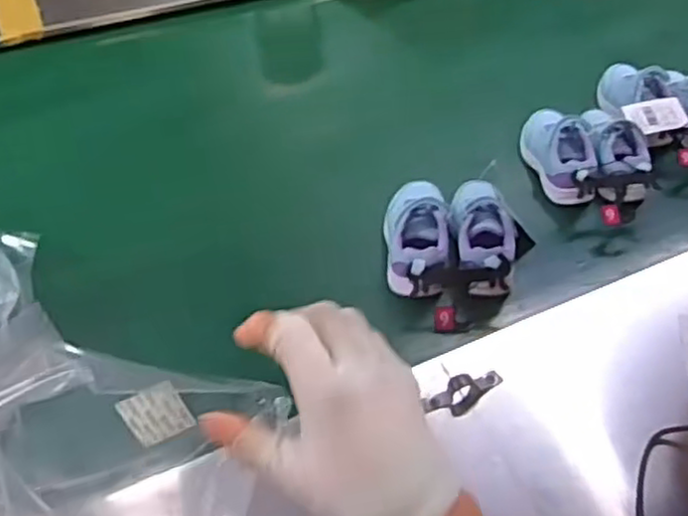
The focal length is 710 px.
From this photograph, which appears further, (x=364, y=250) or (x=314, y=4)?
(x=314, y=4)

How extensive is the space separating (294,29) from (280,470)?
3.021 feet

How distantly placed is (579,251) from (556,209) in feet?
0.202

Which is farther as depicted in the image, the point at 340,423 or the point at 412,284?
the point at 412,284

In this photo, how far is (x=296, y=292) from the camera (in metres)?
0.812

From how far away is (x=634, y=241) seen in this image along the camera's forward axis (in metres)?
0.835

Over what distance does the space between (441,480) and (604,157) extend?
1.902 feet

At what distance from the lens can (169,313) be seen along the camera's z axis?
0.811 m

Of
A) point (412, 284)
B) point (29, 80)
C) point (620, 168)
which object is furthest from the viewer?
point (29, 80)

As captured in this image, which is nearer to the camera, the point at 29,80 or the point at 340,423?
the point at 340,423

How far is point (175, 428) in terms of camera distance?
462 millimetres

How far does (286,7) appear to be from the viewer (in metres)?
1.189

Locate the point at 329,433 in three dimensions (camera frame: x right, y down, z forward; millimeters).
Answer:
(-6, 89, 365)

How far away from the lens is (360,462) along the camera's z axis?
363mm

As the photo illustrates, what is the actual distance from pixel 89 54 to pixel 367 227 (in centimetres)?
51.2

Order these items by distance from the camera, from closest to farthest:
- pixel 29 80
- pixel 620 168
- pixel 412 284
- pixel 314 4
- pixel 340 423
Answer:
pixel 340 423
pixel 412 284
pixel 620 168
pixel 29 80
pixel 314 4

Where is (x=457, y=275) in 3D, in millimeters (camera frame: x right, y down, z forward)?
(118, 18, 716)

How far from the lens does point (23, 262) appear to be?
0.768 meters

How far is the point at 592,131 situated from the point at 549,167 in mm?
79

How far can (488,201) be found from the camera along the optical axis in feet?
2.458

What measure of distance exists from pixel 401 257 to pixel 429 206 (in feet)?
0.229

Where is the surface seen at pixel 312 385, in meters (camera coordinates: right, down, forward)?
(-0.015, 0.065, 0.368)

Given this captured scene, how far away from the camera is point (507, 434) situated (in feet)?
2.049
